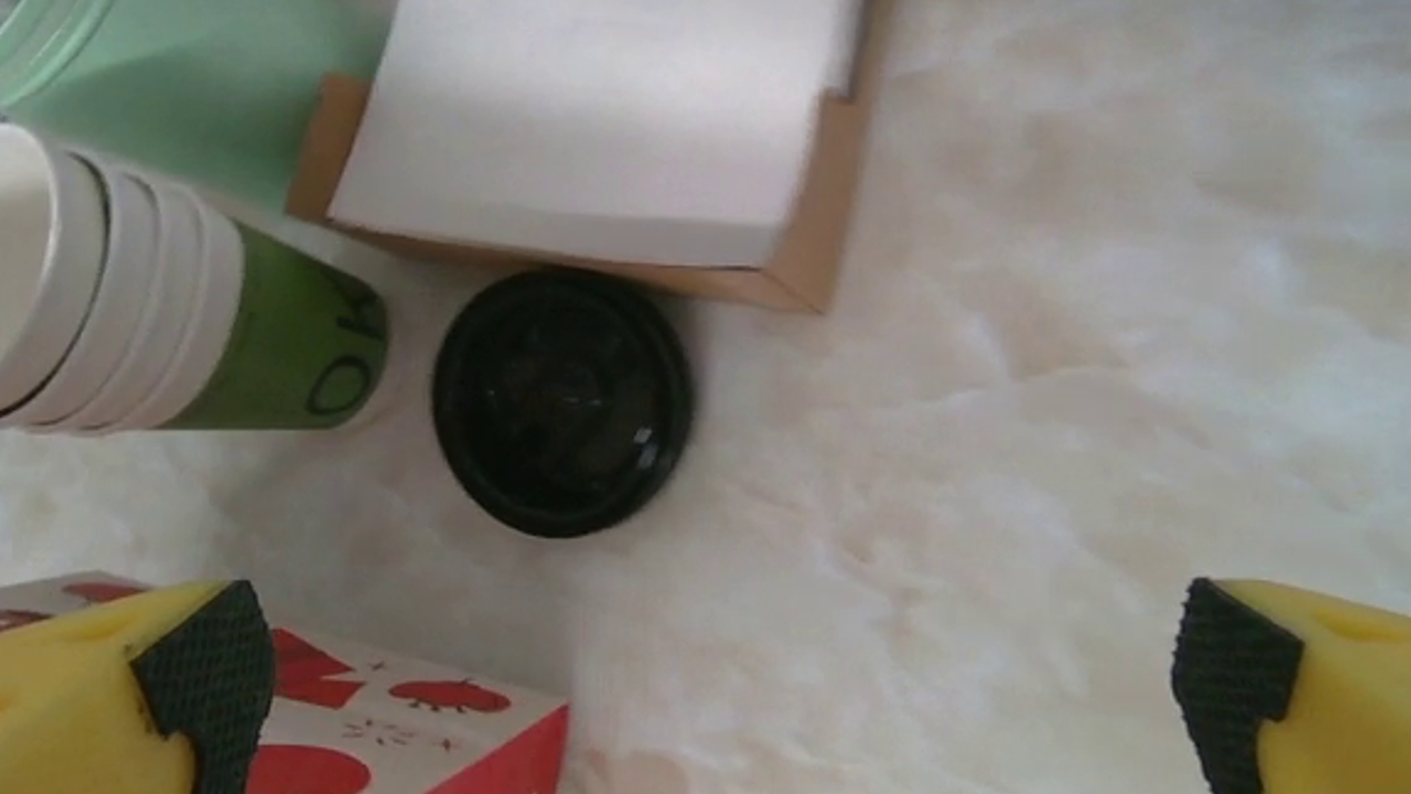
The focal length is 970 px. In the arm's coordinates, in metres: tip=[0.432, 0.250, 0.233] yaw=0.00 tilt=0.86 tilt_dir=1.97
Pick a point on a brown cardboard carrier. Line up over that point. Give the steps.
Brown cardboard carrier: at (800, 276)
Where the gripper would land: (1035, 599)
Offset right in the picture ~ -0.055 m
Offset up in the picture ~ 0.096 m
Picture right, in the arm's axes = (cos(yaw), sin(yaw)) = (cos(0.00), sin(0.00)) = (1.000, 0.000)
Picture up, in the arm's axes = (-sin(yaw), cos(yaw)) = (0.000, 1.000)
Move = offset right * picture right + offset up * picture up = -0.055 * (1.000, 0.000) + 0.096 * (0.000, 1.000) = (-0.055, 0.096) m
New position = tip + move = (0.432, 0.250) + (-0.055, 0.096) = (0.377, 0.346) m
Distance to move = sqrt((-0.055)**2 + 0.096**2) = 0.111 m
Lined up before the move (within 0.02 m)? 0.111 >= 0.02, so no
